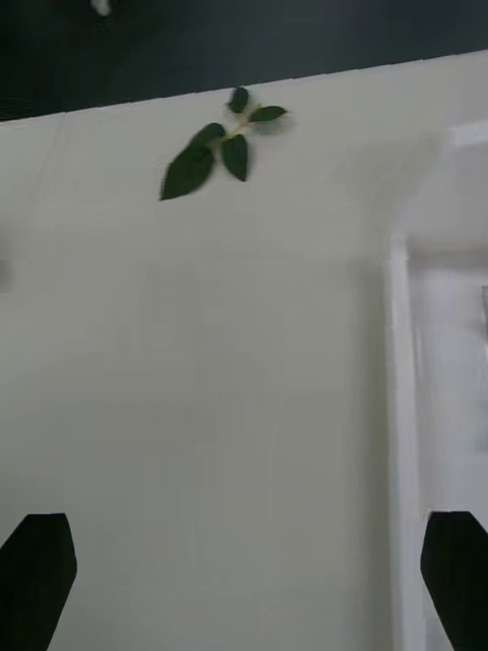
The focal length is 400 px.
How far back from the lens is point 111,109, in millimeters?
About 516 millimeters
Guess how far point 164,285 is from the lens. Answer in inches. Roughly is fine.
About 16 inches
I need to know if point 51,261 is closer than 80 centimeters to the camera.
Yep
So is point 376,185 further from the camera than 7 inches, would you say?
Yep
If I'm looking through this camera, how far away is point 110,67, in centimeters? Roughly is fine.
About 176 centimeters
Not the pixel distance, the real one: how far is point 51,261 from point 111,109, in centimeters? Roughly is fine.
About 22 centimeters
